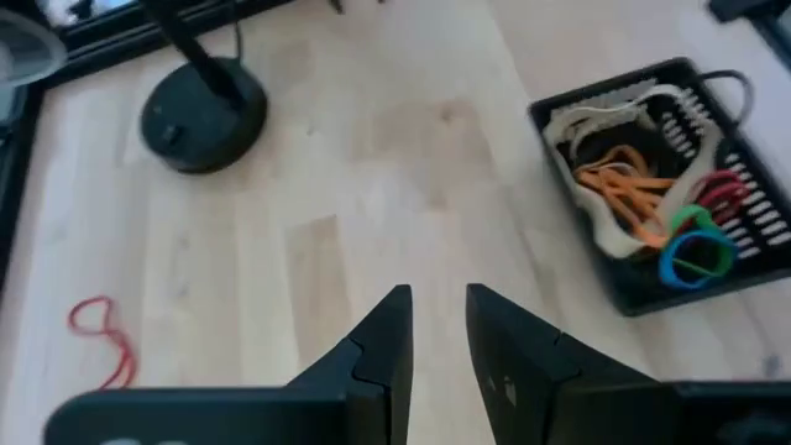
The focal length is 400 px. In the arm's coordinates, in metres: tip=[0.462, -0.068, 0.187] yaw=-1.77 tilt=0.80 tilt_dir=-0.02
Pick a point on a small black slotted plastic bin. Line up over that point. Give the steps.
Small black slotted plastic bin: at (759, 230)
Where the gripper would land: (465, 367)
Gap right in the image ~ 0.184 m
Gap up in the image ~ 0.070 m
Image right, in the arm's axes = (cos(yaw), sin(yaw)) = (cos(-1.77), sin(-1.77)) = (-0.198, -0.980)
Image up, in the arm's axes = (-sin(yaw), cos(yaw)) = (0.980, -0.198)
Move = gap right * image right + gap up * image up = 0.184 * (-0.198, -0.980) + 0.070 * (0.980, -0.198) = (0.032, -0.194) m
Target = tip + move = (0.462, -0.068) + (0.032, -0.194) = (0.494, -0.262) m
Length of the move = sqrt(0.032**2 + (-0.194)**2) = 0.197 m
Already lined up (within 0.02 m)? 0.197 >= 0.02, so no
